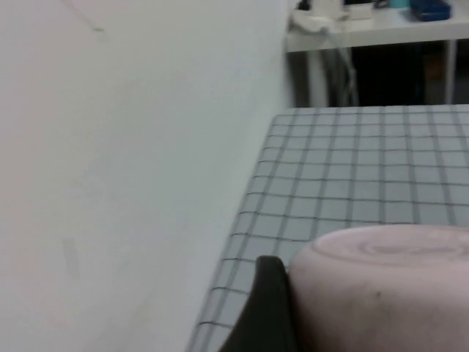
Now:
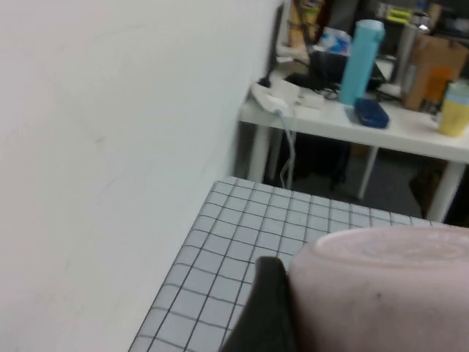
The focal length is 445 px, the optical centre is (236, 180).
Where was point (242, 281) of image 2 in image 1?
[319, 198]
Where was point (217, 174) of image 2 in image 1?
[274, 108]
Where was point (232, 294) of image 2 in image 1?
[311, 211]
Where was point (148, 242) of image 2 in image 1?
[207, 163]
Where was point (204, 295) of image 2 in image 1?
[282, 217]
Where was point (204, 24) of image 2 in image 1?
out of view
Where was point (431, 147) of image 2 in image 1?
out of view
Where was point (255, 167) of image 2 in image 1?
[315, 100]
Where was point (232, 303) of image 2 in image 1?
[312, 218]
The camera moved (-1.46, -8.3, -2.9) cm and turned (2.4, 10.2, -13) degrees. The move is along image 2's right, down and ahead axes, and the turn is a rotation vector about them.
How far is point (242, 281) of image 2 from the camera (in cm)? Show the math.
Match in image 1: (319, 198)
Lens distortion: small
Corrected for the turn = (319, 198) rotated by (-2.4, -10.2, 13) degrees = (231, 225)
Disparity in y = 225 − 281 = -56 px
Pixels from centre = 225 − 180 = 45 px
Depth = (focal length × move down − pixels from centre × move ahead) ÷ disparity = (445 × (-8.3) − 45 × (-2.9)) ÷ (-56) = (-3693.5 − (-130.5)) ÷ (-56) = -3563 ÷ (-56) = 63.6 cm
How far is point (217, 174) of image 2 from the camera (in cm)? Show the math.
Match in image 1: (274, 108)
Lens distortion: small
Corrected for the turn = (274, 108) rotated by (-2.4, -10.2, 13) degrees = (208, 128)
Disparity in y = 128 − 174 = -46 px
Pixels from centre = 128 − 180 = -52 px
Depth = (focal length × move down − pixels from centre × move ahead) ÷ disparity = (445 × (-8.3) − (-52) × (-2.9)) ÷ (-46) = (-3693.5 − 150.8) ÷ (-46) = -3844.3 ÷ (-46) = 83.6 cm
